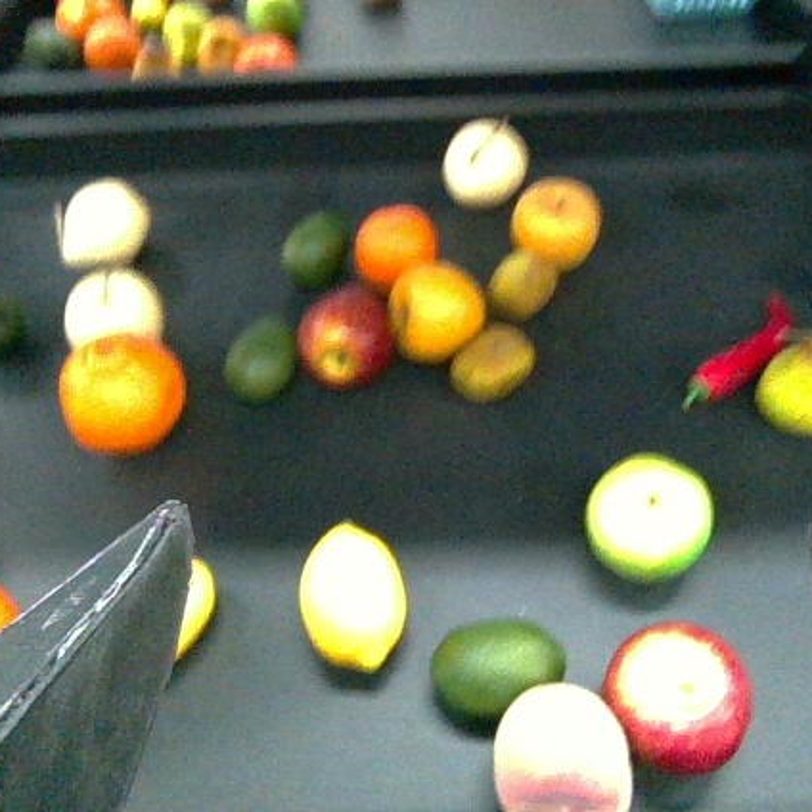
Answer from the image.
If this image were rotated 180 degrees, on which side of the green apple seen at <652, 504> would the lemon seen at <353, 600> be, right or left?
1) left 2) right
2)
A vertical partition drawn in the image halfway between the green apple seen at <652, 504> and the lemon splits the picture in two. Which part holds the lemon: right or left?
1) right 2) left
2)
